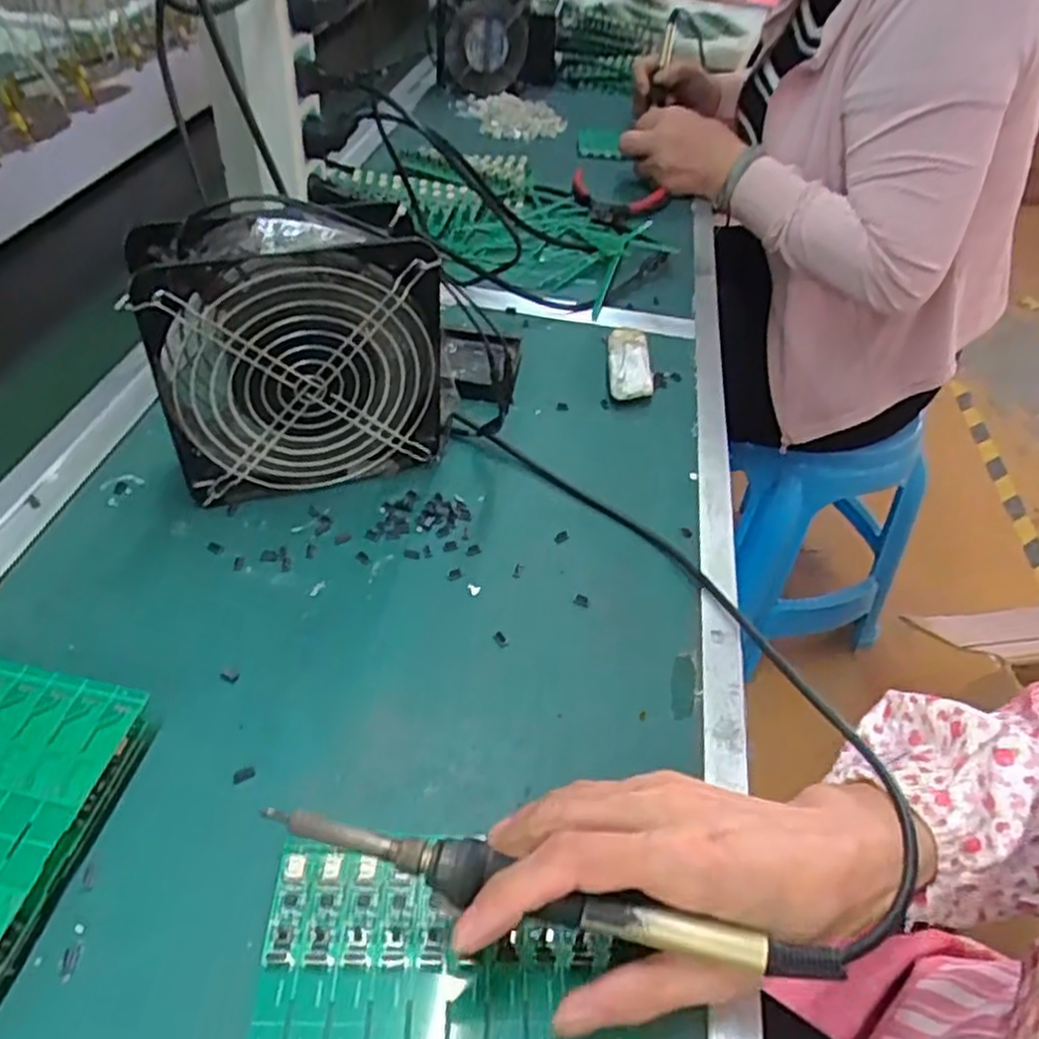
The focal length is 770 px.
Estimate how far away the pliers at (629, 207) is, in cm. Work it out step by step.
Edges: (572, 182), (666, 204)
Physical size across the line of sight ~ 9.9 cm
Size in pixels = sqrt((666 - 572)**2 + (204 - 182)**2) = 97 px
Depth = focal length * physical size / size in pixels = 770 * 9.9 / 97 = 78.6 cm
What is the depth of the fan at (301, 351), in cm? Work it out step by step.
Edges: (126, 302), (439, 302)
Physical size across the line of sight ~ 17.7 cm
Size in pixels = 439 - 126 = 313 px
Depth = focal length * physical size / size in pixels = 770 * 17.7 / 313 = 43.5 cm
